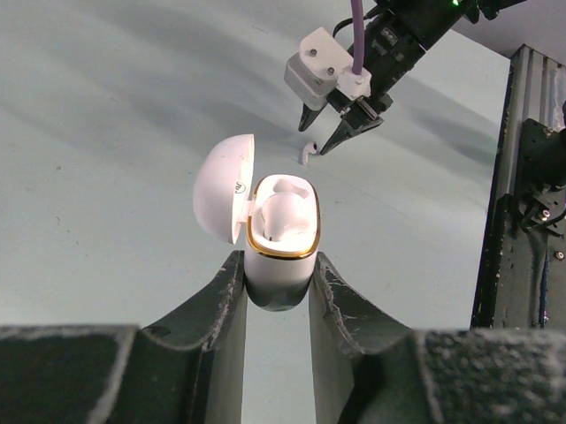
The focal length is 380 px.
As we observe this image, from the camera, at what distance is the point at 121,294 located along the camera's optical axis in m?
0.34

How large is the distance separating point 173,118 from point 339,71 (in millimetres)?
226

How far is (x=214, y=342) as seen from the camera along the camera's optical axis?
0.07 meters

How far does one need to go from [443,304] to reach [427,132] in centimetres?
24.6

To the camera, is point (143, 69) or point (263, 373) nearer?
point (263, 373)

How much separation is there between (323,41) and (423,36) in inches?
3.89

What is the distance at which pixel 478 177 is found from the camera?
51.6cm

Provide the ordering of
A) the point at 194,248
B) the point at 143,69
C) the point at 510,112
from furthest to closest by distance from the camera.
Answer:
1. the point at 510,112
2. the point at 143,69
3. the point at 194,248

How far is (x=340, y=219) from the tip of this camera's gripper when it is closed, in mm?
289

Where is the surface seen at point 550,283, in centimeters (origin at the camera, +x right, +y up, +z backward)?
(32.1, -8.6, -44.9)

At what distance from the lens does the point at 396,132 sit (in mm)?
517

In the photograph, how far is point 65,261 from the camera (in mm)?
341

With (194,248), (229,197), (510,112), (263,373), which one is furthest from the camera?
(510,112)

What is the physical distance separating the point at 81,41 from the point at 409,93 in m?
0.45

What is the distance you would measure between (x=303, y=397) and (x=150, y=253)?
19.2 cm

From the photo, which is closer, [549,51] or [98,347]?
[98,347]

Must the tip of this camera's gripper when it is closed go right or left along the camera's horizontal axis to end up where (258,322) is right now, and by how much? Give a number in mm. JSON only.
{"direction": "left", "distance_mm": 22}

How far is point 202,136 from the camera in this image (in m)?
0.44

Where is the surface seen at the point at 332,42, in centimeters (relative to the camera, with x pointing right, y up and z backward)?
(3.8, 13.1, -29.4)

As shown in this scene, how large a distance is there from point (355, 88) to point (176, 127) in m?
0.23

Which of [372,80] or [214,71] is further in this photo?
[214,71]

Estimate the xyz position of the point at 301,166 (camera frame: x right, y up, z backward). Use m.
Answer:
(0.022, 0.054, -0.452)

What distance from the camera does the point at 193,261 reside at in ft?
1.21

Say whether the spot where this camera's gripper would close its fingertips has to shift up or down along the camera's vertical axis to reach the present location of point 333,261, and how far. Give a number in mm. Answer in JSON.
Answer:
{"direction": "down", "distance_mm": 33}

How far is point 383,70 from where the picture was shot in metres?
0.35

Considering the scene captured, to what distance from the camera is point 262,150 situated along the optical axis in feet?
1.48

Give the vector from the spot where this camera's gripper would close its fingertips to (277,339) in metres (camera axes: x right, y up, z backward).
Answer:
(-0.005, -0.099, -0.203)
